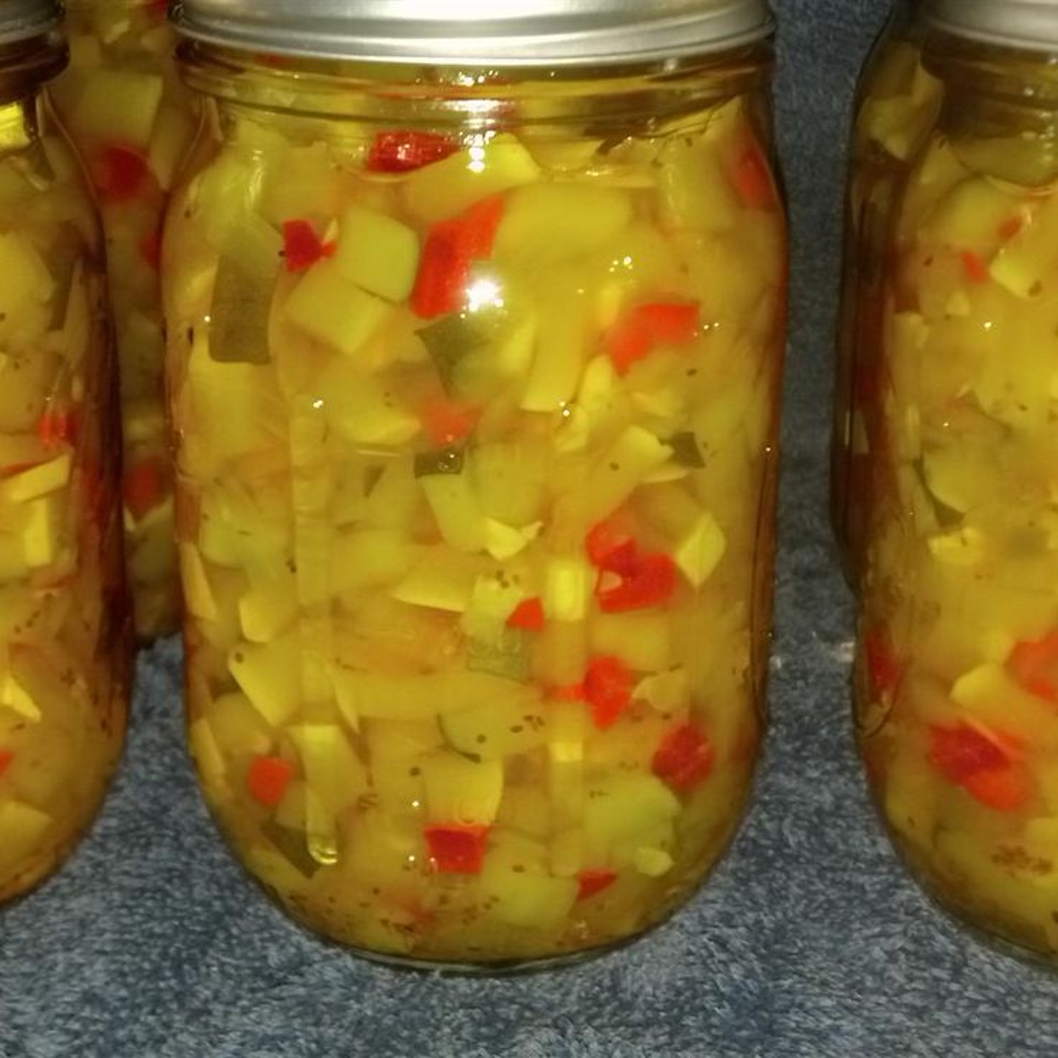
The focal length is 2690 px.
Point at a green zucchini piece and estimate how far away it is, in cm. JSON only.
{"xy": [495, 730], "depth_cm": 36.3}
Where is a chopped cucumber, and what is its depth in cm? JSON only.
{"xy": [427, 693], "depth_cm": 36.1}
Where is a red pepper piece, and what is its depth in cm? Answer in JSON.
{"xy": [454, 258], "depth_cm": 34.2}
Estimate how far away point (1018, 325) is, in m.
0.352
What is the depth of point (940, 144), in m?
0.367
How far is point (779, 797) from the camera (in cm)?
41.6
